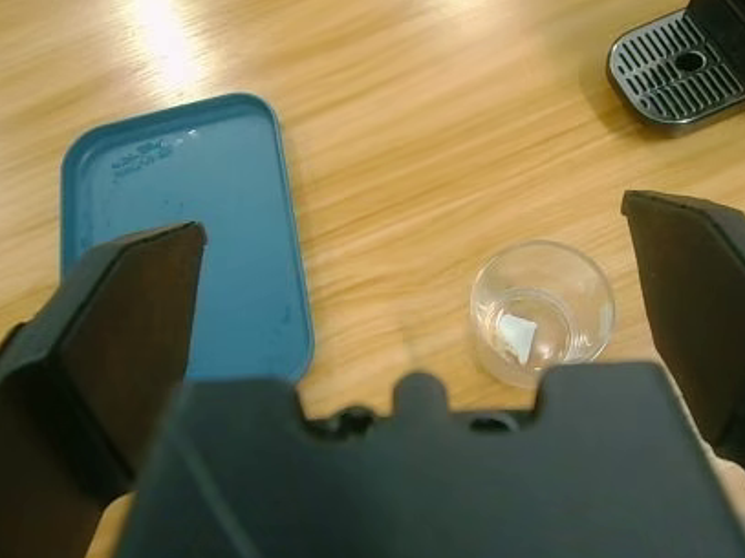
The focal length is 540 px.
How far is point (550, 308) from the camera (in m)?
0.355
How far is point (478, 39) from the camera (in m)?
0.430
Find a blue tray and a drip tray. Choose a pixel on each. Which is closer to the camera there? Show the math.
Blue tray: pixel (202, 161), depth ≈ 41.5 cm
Drip tray: pixel (669, 72), depth ≈ 37.7 cm
Compare the depths: 37.7 < 41.5
Closer: drip tray
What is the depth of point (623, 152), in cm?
38.6
